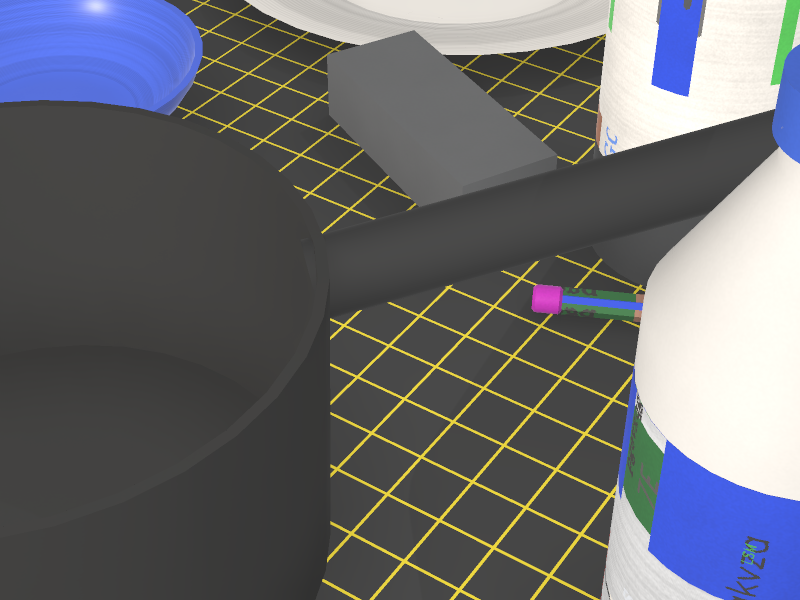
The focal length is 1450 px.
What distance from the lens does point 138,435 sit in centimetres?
44.6

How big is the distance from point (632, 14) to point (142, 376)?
7.63 inches

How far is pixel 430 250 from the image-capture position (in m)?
0.369

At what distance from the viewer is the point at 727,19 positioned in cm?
43.5

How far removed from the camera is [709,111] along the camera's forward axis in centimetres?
45.6

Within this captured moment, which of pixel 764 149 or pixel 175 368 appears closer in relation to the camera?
pixel 764 149

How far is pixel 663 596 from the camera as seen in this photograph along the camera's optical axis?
1.042ft

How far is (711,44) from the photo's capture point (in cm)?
44.1

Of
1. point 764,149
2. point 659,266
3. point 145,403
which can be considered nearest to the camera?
point 659,266

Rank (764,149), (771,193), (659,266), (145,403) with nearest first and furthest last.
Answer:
(771,193), (659,266), (764,149), (145,403)

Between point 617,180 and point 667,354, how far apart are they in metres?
0.096

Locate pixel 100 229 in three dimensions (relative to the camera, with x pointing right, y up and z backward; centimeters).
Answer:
(-9.3, 2.2, -44.8)

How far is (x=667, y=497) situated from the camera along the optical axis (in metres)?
0.302

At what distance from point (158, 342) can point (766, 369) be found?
0.820 feet

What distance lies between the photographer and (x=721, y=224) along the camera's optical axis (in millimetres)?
282

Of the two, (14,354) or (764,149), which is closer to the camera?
(764,149)

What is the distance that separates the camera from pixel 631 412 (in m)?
0.312

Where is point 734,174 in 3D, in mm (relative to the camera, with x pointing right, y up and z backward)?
(86, 32, -372)

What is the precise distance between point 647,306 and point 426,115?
25.8 centimetres

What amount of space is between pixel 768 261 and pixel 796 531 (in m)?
0.057

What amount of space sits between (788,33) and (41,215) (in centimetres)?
23.4

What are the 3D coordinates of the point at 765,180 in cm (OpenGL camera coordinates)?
(6.9, 2.3, -27.3)

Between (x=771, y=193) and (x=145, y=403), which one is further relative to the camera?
(x=145, y=403)
